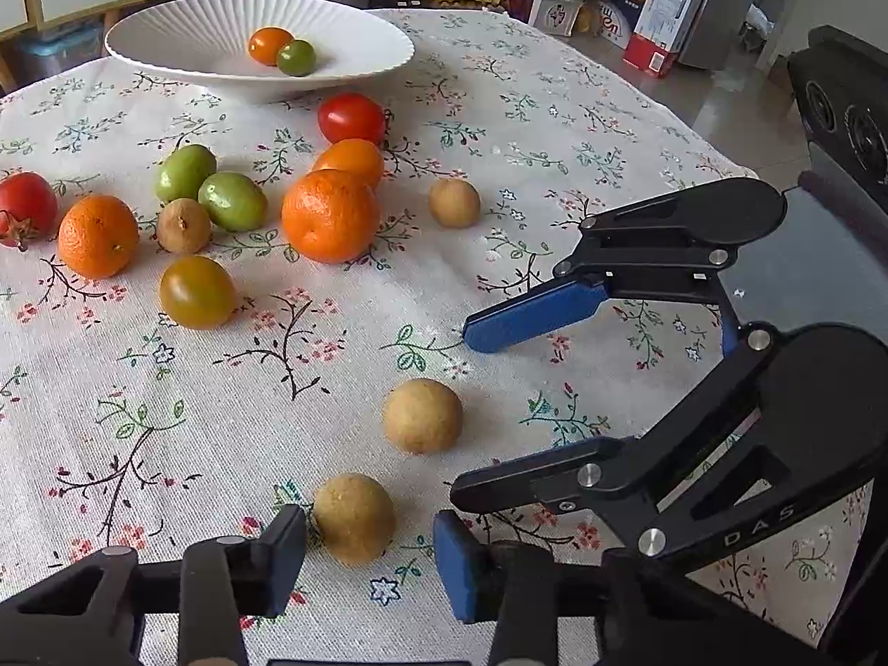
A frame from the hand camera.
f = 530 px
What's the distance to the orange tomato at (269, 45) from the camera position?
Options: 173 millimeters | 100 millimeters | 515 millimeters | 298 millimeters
298 millimeters

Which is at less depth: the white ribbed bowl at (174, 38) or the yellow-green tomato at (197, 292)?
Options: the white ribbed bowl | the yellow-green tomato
the yellow-green tomato

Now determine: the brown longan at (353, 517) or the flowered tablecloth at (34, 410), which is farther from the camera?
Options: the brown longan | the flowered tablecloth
the flowered tablecloth

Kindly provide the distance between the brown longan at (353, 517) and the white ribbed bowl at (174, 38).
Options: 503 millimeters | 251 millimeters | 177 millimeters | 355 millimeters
355 millimeters

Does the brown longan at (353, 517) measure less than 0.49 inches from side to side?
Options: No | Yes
No

